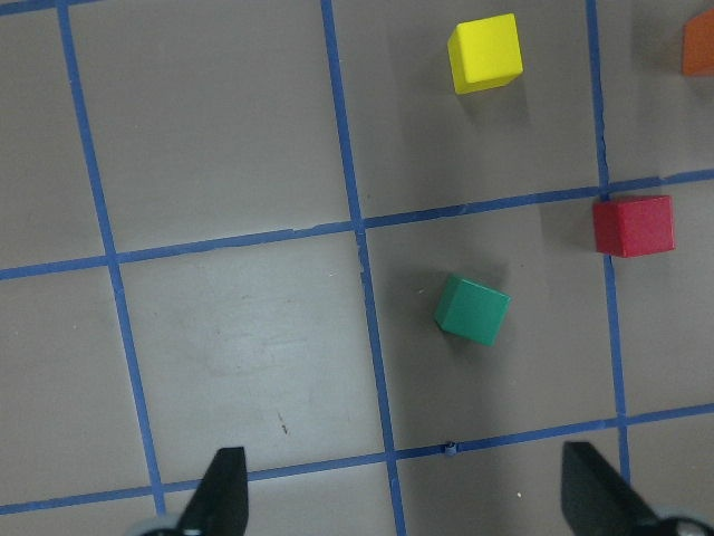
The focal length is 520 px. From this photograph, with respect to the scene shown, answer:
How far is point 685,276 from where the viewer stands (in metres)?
0.51

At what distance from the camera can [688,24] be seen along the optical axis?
47.4cm

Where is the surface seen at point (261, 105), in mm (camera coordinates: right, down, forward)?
(-91, -153, 481)

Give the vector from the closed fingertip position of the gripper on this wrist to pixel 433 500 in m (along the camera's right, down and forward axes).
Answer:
(0.063, 0.181, 0.374)

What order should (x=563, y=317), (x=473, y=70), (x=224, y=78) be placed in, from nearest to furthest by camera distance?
(x=473, y=70) < (x=224, y=78) < (x=563, y=317)

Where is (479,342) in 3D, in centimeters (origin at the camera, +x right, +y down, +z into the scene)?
(10.7, 6.5, 46.5)

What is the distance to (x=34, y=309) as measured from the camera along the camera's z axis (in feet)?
1.63

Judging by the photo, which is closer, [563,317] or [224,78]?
[224,78]

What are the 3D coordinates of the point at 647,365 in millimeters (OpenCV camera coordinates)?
(292, 97, 524)

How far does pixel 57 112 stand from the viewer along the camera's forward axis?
476 mm

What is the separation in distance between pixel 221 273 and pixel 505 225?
0.28 metres

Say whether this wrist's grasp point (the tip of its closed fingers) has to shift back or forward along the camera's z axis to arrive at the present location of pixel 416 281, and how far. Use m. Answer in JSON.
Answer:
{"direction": "forward", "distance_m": 0.345}

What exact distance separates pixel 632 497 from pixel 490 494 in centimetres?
46.6

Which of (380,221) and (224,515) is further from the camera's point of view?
(380,221)

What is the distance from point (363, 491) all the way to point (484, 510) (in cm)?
12.9

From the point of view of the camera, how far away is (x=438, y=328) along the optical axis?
51.2cm

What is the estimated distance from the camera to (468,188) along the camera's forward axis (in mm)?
496

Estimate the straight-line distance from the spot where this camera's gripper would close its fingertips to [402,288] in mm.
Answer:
349

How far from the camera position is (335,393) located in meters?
0.52

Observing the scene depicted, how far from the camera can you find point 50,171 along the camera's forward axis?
1.582 ft

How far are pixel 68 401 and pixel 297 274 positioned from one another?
0.26 m

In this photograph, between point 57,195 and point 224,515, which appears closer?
point 224,515

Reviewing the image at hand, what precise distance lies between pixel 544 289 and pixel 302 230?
0.802ft

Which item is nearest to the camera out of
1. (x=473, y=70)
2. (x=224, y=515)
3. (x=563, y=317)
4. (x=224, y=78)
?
(x=224, y=515)

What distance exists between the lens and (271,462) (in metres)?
0.52

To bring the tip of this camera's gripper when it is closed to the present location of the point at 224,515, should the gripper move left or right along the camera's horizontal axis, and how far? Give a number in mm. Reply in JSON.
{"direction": "left", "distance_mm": 44}

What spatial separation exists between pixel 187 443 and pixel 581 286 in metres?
0.42
